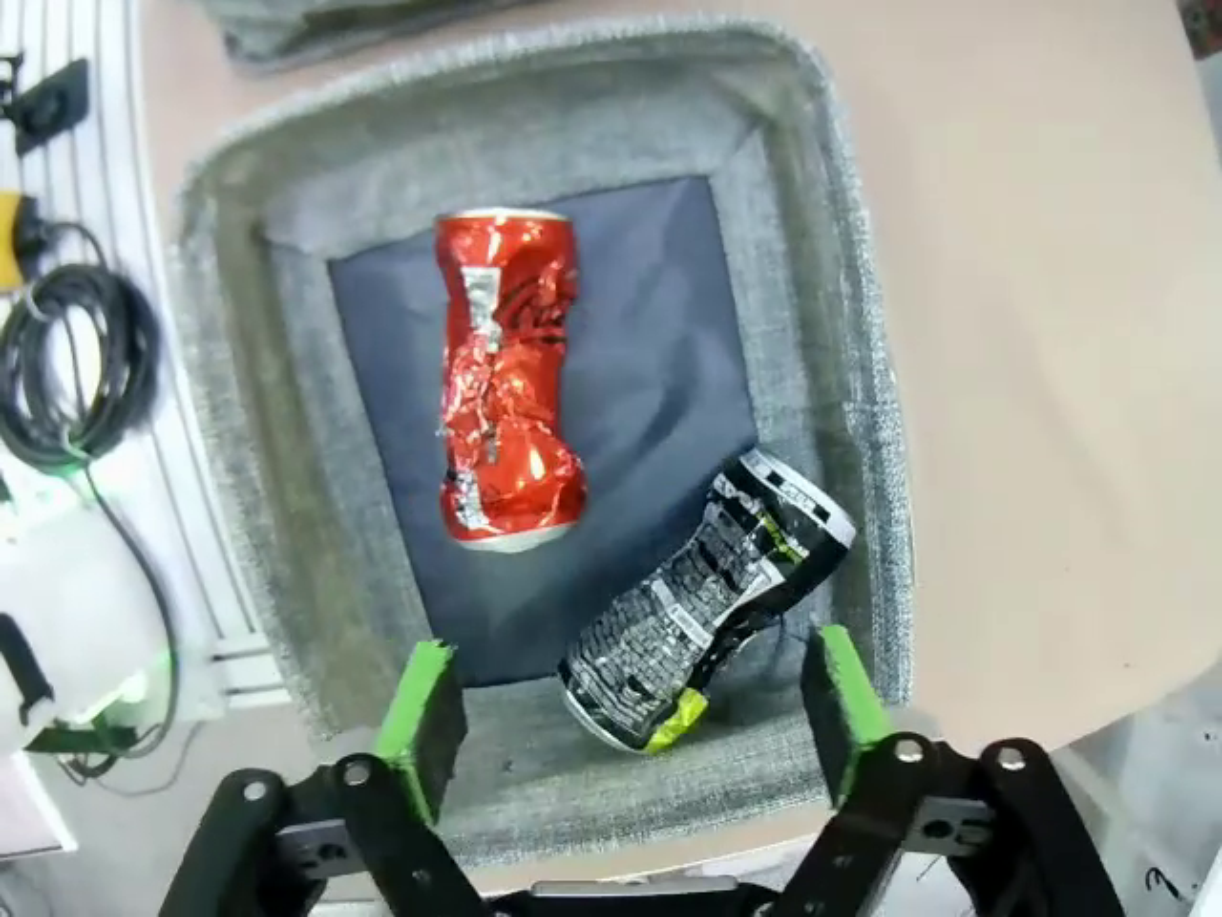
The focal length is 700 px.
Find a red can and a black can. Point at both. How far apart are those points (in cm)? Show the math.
Red can: at (503, 375), depth ≈ 23.5 cm
Black can: at (707, 602), depth ≈ 26.4 cm
Offset across the image ≈ 11.2 cm
Depth offset = 26.4 − 23.5 = 2.9 cm
Total distance = √(offset across the image² + depth offset²) = √(11.2² + 2.9²) = 11.6 cm
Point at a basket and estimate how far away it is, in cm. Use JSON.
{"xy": [230, 383], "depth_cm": 20.9}
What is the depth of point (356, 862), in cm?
8.8
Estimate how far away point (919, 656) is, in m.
0.329
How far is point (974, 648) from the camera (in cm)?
33.0
